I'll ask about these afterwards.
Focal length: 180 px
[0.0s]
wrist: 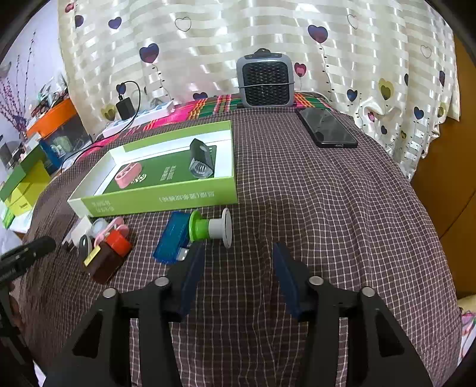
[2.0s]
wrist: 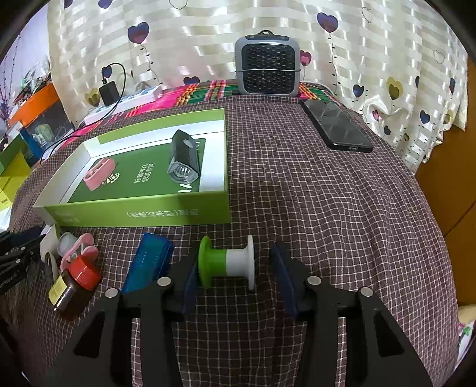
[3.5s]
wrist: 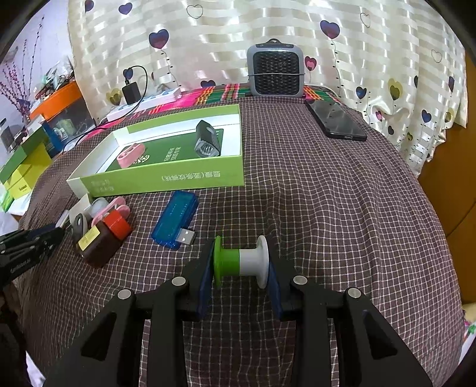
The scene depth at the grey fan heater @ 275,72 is 29 centimeters.
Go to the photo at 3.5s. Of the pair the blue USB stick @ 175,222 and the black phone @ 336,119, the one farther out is the black phone.
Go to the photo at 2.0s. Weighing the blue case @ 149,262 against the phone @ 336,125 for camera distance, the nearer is the blue case.
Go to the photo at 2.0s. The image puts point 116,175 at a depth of 19 centimeters.
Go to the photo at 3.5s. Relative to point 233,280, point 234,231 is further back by 3 centimeters.
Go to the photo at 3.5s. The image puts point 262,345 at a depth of 9 centimeters.
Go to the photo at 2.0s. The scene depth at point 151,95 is 36 centimeters.
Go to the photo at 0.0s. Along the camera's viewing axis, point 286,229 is 16 centimeters out.
